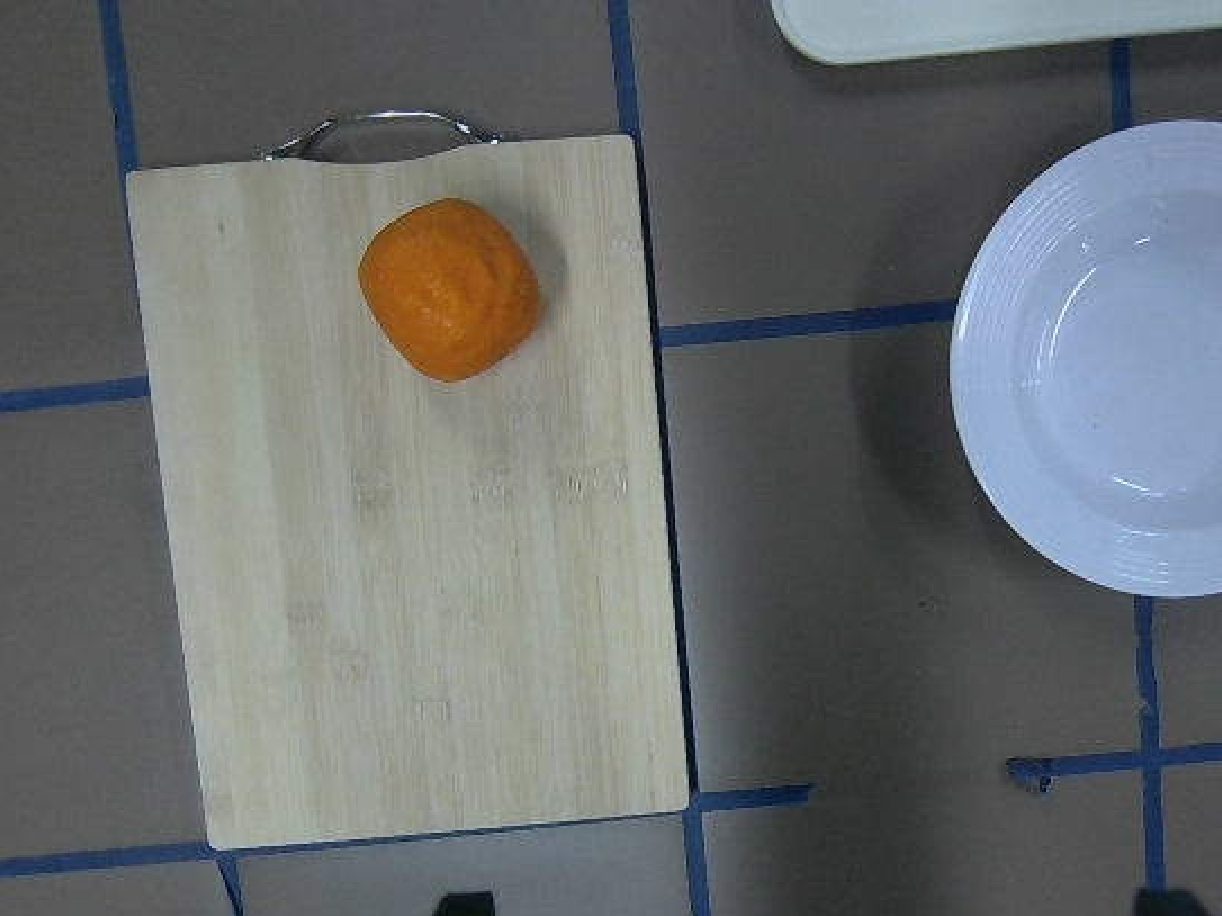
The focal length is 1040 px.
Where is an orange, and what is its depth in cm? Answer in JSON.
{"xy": [444, 275], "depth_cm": 42.7}
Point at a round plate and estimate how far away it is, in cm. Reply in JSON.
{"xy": [1184, 327], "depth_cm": 51.7}
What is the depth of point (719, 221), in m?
0.510
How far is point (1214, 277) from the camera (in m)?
0.512
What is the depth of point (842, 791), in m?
0.540
